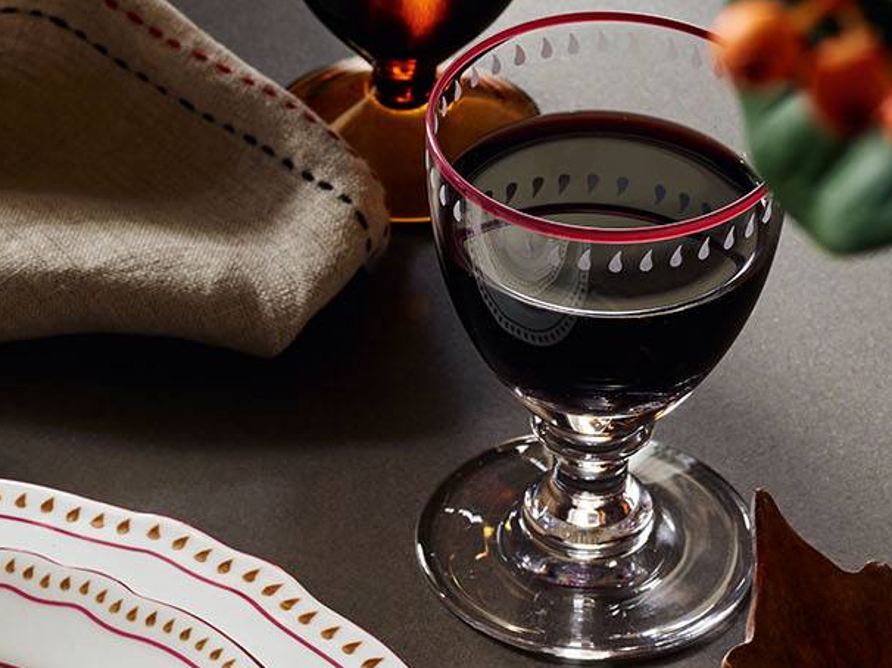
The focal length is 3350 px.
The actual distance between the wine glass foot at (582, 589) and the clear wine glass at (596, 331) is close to eighty-nine millimetres.
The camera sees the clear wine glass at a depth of seven hundred sixty-eight millimetres.
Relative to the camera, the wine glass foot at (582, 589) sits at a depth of eight hundred thirty-six millimetres.
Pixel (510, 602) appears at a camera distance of eight hundred thirty-two millimetres.
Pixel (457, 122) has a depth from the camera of eight hundred one millimetres.
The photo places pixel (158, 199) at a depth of nine hundred forty-five millimetres.
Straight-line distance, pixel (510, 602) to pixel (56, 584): one hundred seventeen millimetres.
